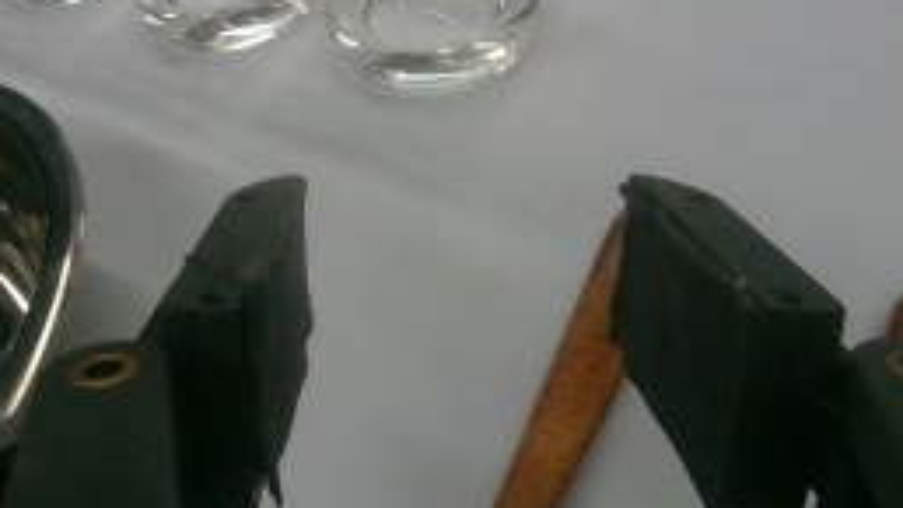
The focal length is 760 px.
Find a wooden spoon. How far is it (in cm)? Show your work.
Position in the image: (554, 415)
Opposite edges: (537, 406), (595, 430)
Apparent span = √((595 - 537)² + (430 - 406)²) = 63 px
Physical span ≈ 1.2 cm
Depth = focal length · physical span / apparent span = 760 · 1.2 / 63 = 14.5 cm
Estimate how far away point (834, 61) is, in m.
0.205
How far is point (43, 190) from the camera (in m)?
0.155
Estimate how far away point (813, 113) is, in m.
0.195
